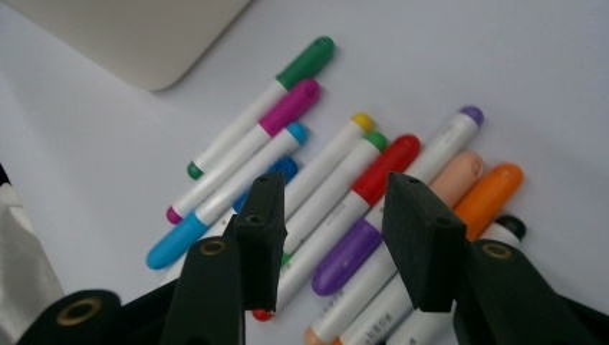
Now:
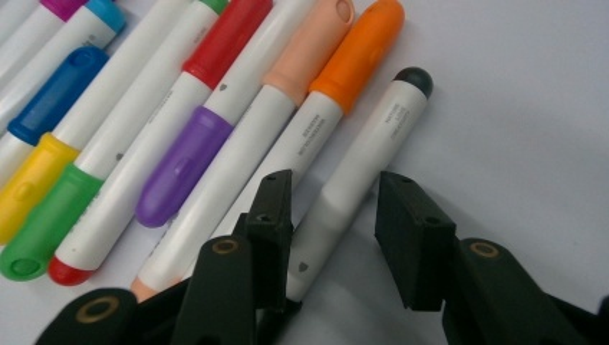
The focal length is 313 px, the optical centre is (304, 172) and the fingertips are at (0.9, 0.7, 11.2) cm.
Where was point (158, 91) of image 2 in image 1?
[333, 200]
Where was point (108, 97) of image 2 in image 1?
[297, 197]
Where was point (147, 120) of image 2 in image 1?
[323, 220]
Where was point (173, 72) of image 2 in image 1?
[344, 189]
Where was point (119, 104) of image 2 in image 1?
[306, 205]
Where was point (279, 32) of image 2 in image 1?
[424, 175]
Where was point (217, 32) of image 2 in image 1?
[379, 166]
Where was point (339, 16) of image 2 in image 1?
[472, 172]
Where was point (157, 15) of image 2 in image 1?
[336, 144]
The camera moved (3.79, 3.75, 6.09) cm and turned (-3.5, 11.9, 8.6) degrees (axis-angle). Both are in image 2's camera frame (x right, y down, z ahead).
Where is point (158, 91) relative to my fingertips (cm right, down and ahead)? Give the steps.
Match in image 1: (333, 200)
Lens distortion: small
With the camera's turn undone = (333, 200) rotated by (3.5, -11.9, -8.6) degrees = (270, 181)
Disparity in x = 270 - 158 = 112 px
Pixels from centre = 270 - 304 = -34 px
Depth = (focal length × move right - pixels from centre × move ahead) / disparity = (313 × 3.79 - (-34) × 6.09) / 112 = (1186.27 - (-207.06)) / 112 = 1393.33 / 112 = 12.4 cm
Right of the camera = (x - centre x) × depth / focal length = (158 - 304) × 12.4 / 313 = -5.8 cm
Down from the camera = (y - centre y) × depth / focal length = (91 - 172) × 12.4 / 313 = -3.2 cm
Offset = (right, down, depth) - fingertips = (-5.8, -3.2, 12.4) - (0.9, 0.7, 11.2) = (-6.7, -3.9, 1.2) cm
Is that point where the fingertips would close? no
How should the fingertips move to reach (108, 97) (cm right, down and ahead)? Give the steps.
Match in image 1: (297, 197)
Lens distortion: small
With the camera's turn undone = (297, 197) rotated by (3.5, -11.9, -8.6) degrees = (234, 184)
Disparity in x = 234 - 108 = 126 px
Pixels from centre = 234 - 304 = -70 px
Depth = (focal length × move right - pixels from centre × move ahead) / disparity = (313 × 3.79 - (-70) × 6.09) / 126 = (1186.27 - (-426.3)) / 126 = 1612.57 / 126 = 12.8 cm
Right of the camera = (x - centre x) × depth / focal length = (108 - 304) × 12.8 / 313 = -8.0 cm
Down from the camera = (y - centre y) × depth / focal length = (97 - 172) × 12.8 / 313 = -3.1 cm
Offset = (right, down, depth) - fingertips = (-8.0, -3.1, 12.8) - (0.9, 0.7, 11.2) = (-8.9, -3.8, 1.6) cm
Is that point where the fingertips would close? no
